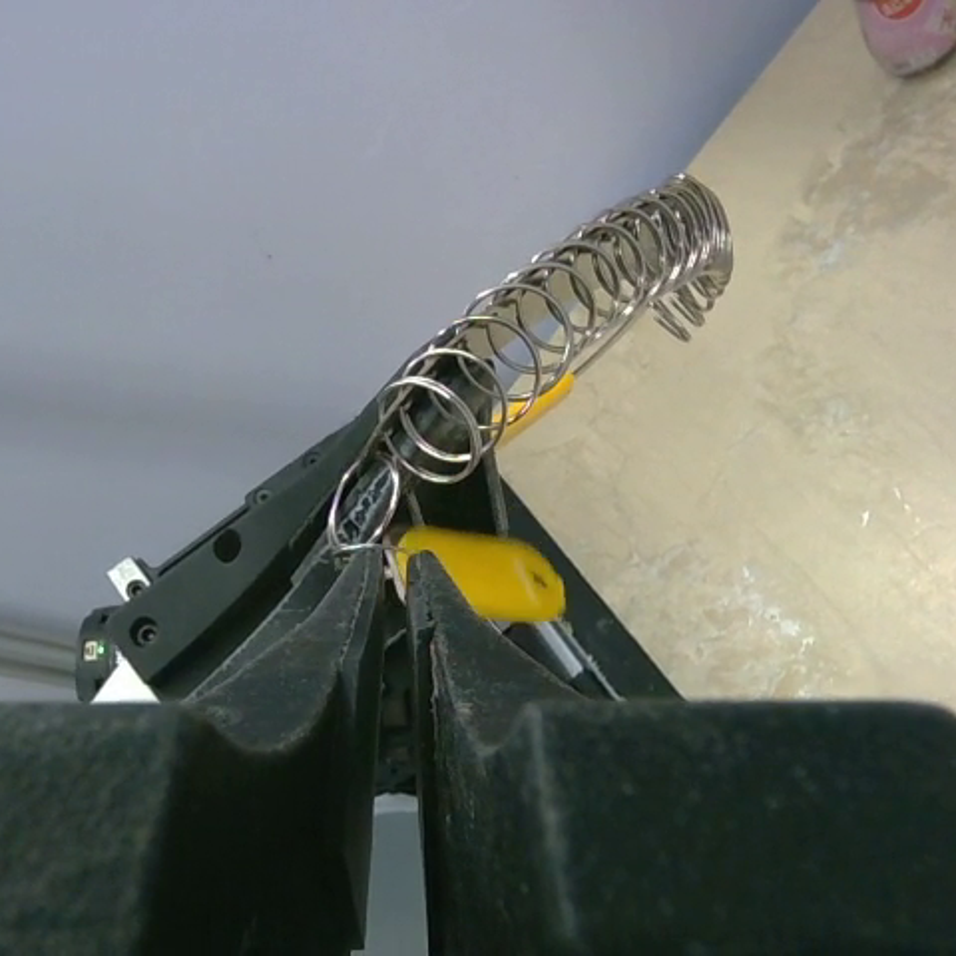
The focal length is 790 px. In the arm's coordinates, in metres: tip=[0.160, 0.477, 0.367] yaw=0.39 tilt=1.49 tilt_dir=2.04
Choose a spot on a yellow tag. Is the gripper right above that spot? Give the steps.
Yellow tag: pixel (504, 576)
Spot straight below the gripper: (942, 805)
Error right in the picture ≈ -0.009 m
Error up in the picture ≈ 0.018 m
Picture right, in the arm's axes = (cos(yaw), sin(yaw)) = (cos(0.39), sin(0.39)) = (0.925, 0.380)
Picture up, in the arm's axes = (-sin(yaw), cos(yaw)) = (-0.380, 0.925)
Move = error right · picture right + error up · picture up = -0.009 · (0.925, 0.380) + 0.018 · (-0.380, 0.925) = (-0.015, 0.013) m
New position = tip + move = (0.160, 0.477) + (-0.015, 0.013) = (0.145, 0.490) m
Distance to move = √((-0.015)² + 0.013²) = 0.01985 m
Lined up (within 0.02 m)? 0.01985 < 0.02, so yes
